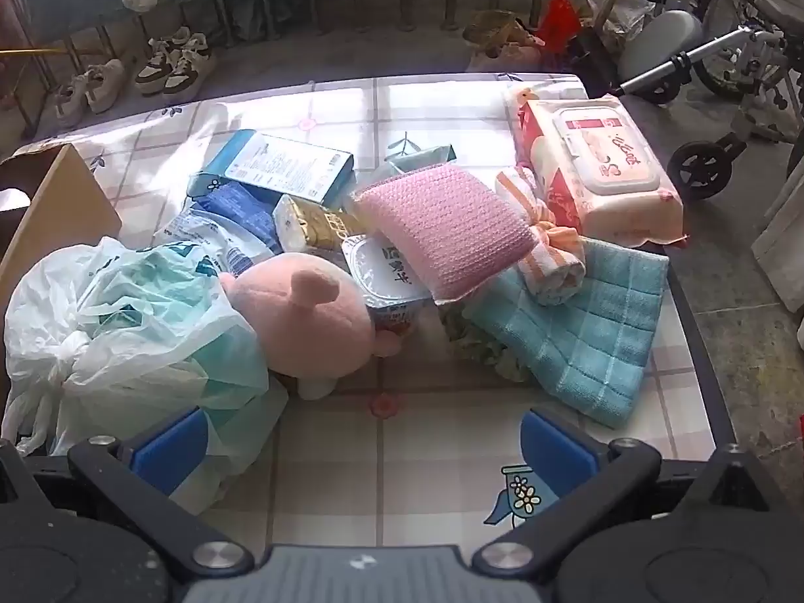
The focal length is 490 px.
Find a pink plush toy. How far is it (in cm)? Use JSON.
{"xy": [306, 312], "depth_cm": 26.8}
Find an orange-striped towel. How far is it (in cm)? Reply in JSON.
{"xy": [554, 267], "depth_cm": 31.1}
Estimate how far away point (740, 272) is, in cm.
86.1
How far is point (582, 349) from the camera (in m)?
0.323
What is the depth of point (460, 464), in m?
0.302
